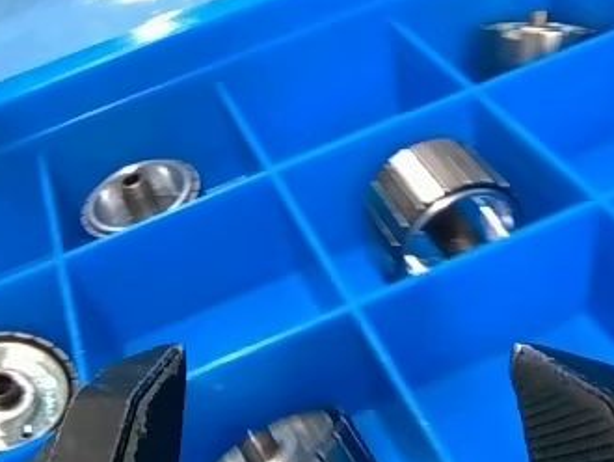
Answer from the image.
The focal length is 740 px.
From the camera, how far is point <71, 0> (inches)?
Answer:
14.5
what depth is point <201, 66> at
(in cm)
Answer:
19.3
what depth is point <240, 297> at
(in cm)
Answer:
18.3
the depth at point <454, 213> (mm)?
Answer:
166
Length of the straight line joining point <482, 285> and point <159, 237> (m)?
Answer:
0.072
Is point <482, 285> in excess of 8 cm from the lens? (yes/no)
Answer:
Yes
